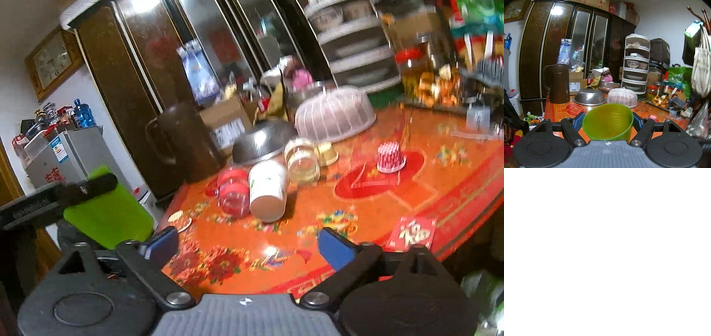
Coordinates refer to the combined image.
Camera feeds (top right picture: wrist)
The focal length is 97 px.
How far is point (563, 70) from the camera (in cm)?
56.2
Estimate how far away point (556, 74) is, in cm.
53.4
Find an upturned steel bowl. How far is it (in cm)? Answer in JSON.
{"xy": [589, 96], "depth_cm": 63.1}
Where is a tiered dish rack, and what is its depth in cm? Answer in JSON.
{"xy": [636, 64], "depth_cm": 73.2}
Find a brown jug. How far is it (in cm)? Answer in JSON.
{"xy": [559, 84], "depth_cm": 55.5}
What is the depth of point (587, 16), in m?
1.06
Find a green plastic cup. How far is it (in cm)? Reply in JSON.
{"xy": [608, 122], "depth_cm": 16.5}
